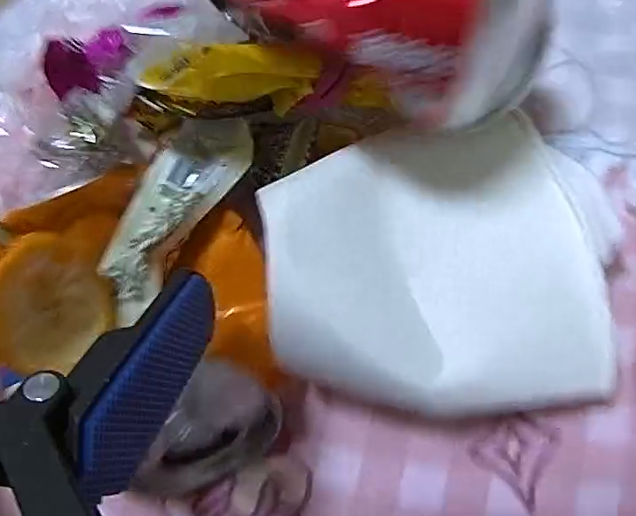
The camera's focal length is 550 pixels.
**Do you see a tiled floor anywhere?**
No.

